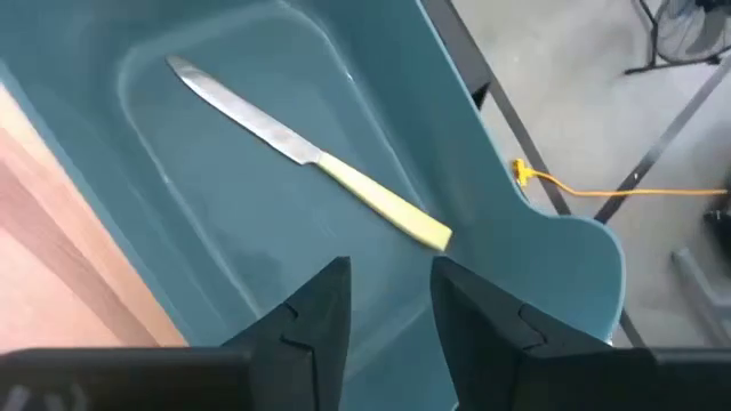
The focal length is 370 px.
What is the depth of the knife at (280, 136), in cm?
24.3
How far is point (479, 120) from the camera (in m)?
0.222
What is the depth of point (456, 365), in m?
0.088
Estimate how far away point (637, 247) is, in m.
1.873
